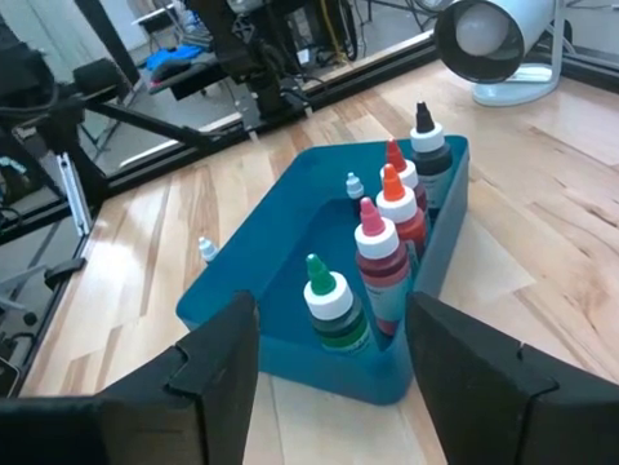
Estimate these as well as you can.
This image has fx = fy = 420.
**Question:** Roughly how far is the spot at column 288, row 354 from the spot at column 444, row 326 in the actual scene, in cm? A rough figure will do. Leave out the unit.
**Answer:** 22

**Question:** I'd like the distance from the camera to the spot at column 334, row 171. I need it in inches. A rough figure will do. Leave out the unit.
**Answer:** 19

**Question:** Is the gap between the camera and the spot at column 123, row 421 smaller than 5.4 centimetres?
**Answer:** Yes.

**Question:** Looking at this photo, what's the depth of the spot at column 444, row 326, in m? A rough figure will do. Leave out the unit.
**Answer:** 0.08

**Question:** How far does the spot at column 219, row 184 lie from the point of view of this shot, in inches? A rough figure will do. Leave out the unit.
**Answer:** 26

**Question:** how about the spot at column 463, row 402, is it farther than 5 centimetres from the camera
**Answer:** Yes.

